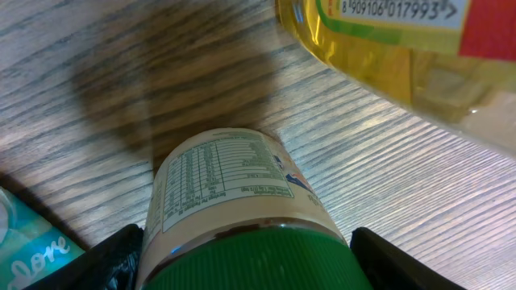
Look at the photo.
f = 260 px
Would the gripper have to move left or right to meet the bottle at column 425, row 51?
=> Right
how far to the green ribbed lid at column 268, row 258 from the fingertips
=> 36 millimetres
